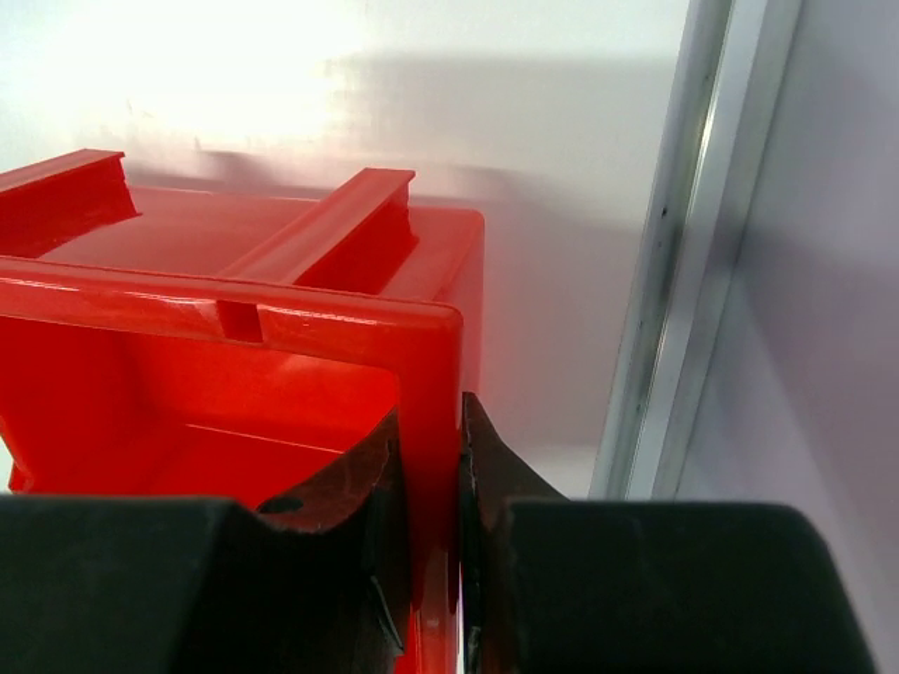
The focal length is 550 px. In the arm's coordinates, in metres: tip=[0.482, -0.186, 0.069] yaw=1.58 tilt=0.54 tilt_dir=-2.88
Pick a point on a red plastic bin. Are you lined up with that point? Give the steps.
Red plastic bin: pixel (148, 294)
Spot straight below the gripper: (468, 336)
Gap right in the picture ≈ -0.040 m
Gap up in the picture ≈ 0.043 m
Picture right, in the arm's axes = (cos(yaw), sin(yaw)) = (cos(1.58), sin(1.58)) = (-0.009, 1.000)
Picture up, in the arm's axes = (-sin(yaw), cos(yaw)) = (-1.000, -0.009)
Move = gap right × picture right + gap up × picture up = -0.040 × (-0.009, 1.000) + 0.043 × (-1.000, -0.009) = (-0.043, -0.040) m
Target = tip + move = (0.482, -0.186) + (-0.043, -0.040) = (0.439, -0.226) m
Distance to move = √((-0.043)² + (-0.040)²) = 0.059 m
Lined up (within 0.02 m)? 0.059 ≥ 0.02, so no
